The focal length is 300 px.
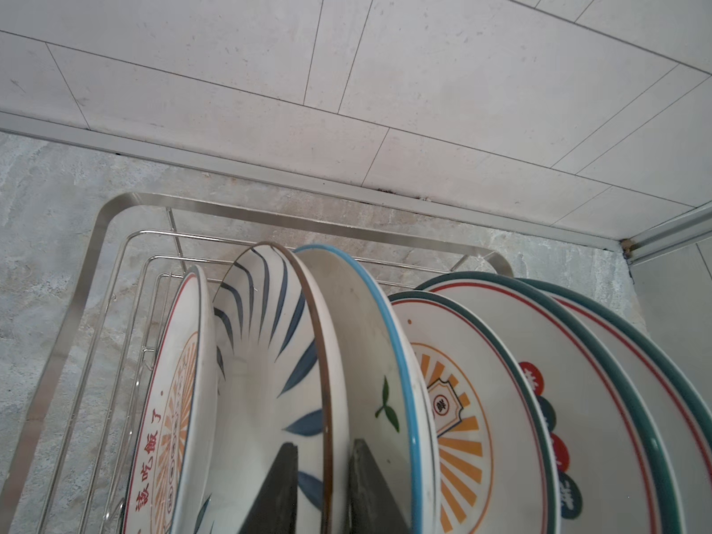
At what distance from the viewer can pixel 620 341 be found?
0.531 ft

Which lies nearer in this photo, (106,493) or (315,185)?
(106,493)

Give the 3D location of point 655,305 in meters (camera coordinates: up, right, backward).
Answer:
(-0.058, 0.454, -0.527)

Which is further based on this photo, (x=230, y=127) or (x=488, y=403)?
(x=230, y=127)

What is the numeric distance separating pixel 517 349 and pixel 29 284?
38.4 centimetres

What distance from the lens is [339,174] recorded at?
405 mm

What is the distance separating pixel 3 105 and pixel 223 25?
271 millimetres

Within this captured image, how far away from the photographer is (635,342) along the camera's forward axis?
156mm

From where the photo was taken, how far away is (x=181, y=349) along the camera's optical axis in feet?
0.645

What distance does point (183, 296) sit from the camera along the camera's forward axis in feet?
0.636

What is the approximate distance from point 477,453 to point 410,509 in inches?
3.93

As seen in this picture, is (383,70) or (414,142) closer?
(383,70)

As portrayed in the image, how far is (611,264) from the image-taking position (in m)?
0.498

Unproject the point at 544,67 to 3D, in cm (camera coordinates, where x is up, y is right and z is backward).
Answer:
(16.5, 16.4, -30.7)

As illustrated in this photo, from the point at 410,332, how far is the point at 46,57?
0.402m

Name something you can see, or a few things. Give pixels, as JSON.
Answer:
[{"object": "orange-sunburst plate", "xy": [182, 394]}, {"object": "silver wire dish rack", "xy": [89, 278]}, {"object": "blue-rimmed plate", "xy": [366, 370]}]

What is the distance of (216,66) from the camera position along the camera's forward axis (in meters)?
0.280

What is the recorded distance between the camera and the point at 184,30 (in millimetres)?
253
